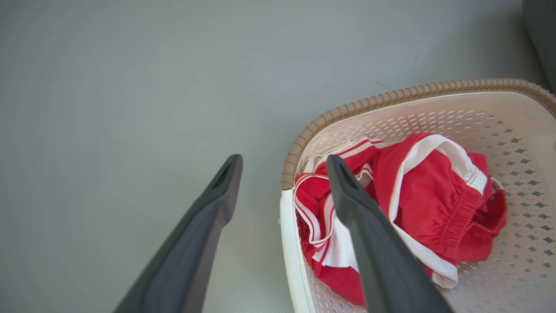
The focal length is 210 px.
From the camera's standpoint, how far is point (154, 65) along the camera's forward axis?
28.2 centimetres

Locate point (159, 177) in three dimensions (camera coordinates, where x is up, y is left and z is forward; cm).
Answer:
(-3.6, 14.9, 26.7)

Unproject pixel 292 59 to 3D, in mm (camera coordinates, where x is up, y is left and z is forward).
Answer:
(125, -21, 298)

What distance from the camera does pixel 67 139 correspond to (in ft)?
0.856

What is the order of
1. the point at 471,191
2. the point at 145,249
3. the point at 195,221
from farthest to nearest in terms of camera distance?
the point at 145,249
the point at 471,191
the point at 195,221

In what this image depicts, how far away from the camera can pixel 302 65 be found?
0.981ft

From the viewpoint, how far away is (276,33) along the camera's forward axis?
302 millimetres

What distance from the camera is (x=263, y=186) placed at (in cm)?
27.1

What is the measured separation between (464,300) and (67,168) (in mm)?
478

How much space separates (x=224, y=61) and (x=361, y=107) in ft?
0.662

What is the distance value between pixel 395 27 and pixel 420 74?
0.083m

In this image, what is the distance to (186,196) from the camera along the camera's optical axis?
266 millimetres

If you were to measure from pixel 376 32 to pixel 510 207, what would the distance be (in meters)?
0.282

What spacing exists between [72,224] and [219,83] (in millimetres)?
256

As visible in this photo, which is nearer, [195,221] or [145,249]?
[195,221]

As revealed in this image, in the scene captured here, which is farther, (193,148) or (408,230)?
(193,148)

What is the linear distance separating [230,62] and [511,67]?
448 mm

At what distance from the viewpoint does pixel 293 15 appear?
0.308 m

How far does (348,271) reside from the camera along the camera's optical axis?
0.230 meters

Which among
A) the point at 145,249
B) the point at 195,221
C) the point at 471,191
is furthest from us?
the point at 145,249

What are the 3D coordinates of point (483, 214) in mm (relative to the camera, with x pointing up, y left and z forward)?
(-73, -228, 223)

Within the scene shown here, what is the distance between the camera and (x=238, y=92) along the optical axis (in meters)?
0.287

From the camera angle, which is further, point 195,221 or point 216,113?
point 216,113
